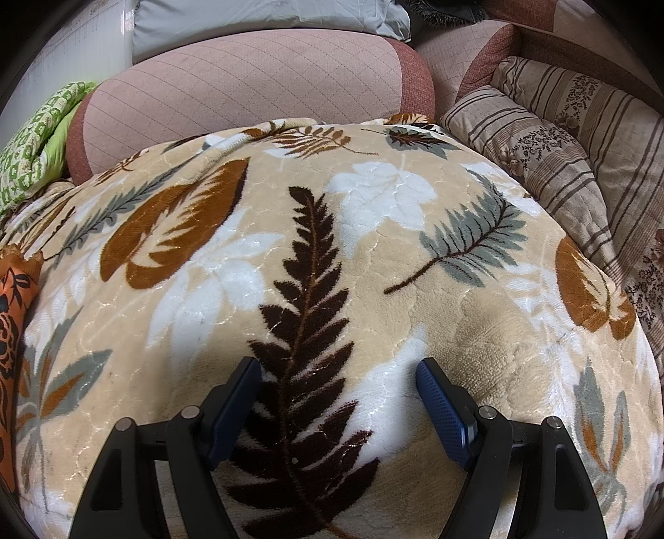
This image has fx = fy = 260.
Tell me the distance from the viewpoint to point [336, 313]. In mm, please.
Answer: 128 millimetres
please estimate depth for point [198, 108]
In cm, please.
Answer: 29.5 centimetres
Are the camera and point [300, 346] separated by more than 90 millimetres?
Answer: yes
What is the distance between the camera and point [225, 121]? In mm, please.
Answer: 324 millimetres
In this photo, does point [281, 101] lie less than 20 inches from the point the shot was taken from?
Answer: yes
